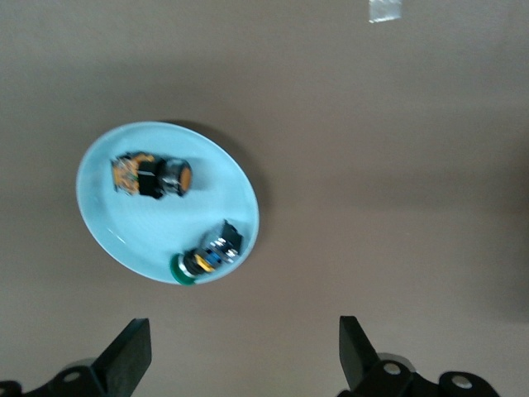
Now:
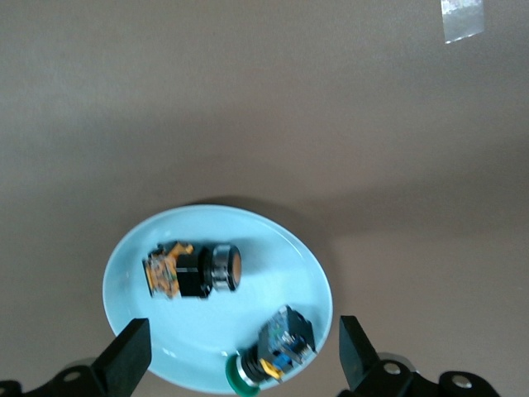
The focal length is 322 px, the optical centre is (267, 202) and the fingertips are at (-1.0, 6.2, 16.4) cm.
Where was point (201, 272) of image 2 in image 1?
[156, 177]
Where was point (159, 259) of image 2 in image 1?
[125, 161]
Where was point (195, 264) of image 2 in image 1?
[153, 170]
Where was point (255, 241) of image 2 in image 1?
[205, 162]
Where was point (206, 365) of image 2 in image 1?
[154, 258]
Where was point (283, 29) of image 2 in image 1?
out of view
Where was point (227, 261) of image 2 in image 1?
[178, 172]
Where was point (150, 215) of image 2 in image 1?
[122, 126]
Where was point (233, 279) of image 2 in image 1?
[181, 187]
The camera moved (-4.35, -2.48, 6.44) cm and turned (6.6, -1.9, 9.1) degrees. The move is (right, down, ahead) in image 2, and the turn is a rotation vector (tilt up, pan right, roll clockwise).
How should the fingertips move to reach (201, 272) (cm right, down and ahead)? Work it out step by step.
Same point in image 1: (156, 177)
Lens distortion: small
Corrected for the turn = (156, 177) rotated by (-6.6, 1.9, -9.1) degrees = (168, 231)
Shift in y = 231 - 272 = -41 px
Pixels from centre = 231 - 202 = 29 px
Depth = (focal length * move down - pixels from centre * move ahead) / shift = (322 * (-2.48) - 29 * 6.44) / (-41) = (-798.56 - 186.76) / (-41) = -985.32 / (-41) = 24.0 cm
Right of the camera = (x - centre x) * depth / focal length = (201 - 267) * 24.0 / 322 = -4.9 cm
Down from the camera = (y - centre y) * depth / focal length = (272 - 202) * 24.0 / 322 = 5.2 cm
From the fingertips = (right, down, depth) - fingertips = (-4.9, 5.2, 24.0) - (-1.0, 6.2, 16.4) = (-3.9, -1.0, 7.6) cm
Between the fingers? no
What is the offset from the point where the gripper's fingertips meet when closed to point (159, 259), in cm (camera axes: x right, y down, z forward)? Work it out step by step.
Same point in image 1: (125, 161)
Lens distortion: small
Corrected for the turn = (125, 161) rotated by (-6.6, 1.9, -9.1) degrees = (136, 220)
Shift in y = 220 - 259 = -39 px
Pixels from centre = 220 - 202 = 18 px
Depth = (focal length * move down - pixels from centre * move ahead) / shift = (322 * (-2.48) - 18 * 6.44) / (-39) = (-798.56 - 115.92) / (-39) = -914.48 / (-39) = 23.4 cm
Right of the camera = (x - centre x) * depth / focal length = (159 - 267) * 23.4 / 322 = -7.8 cm
Down from the camera = (y - centre y) * depth / focal length = (259 - 202) * 23.4 / 322 = 4.1 cm
From the fingertips = (right, down, depth) - fingertips = (-7.8, 4.1, 23.4) - (-1.0, 6.2, 16.4) = (-6.8, -2.1, 7.0) cm
Between the fingers? no
